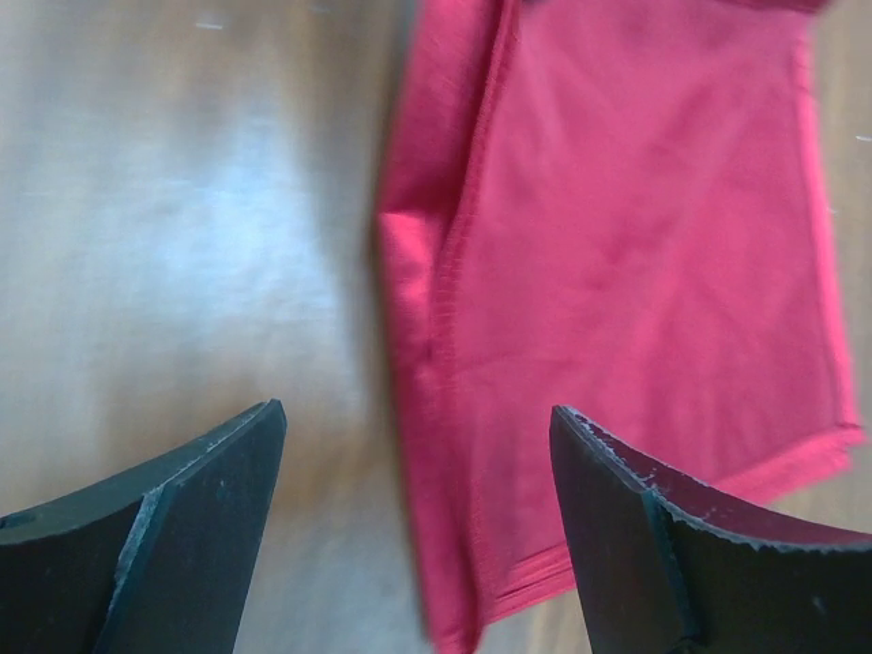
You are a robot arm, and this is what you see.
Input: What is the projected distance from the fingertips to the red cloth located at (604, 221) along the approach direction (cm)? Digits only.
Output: 9.6
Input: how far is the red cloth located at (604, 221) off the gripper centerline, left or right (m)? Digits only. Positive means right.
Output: +0.074
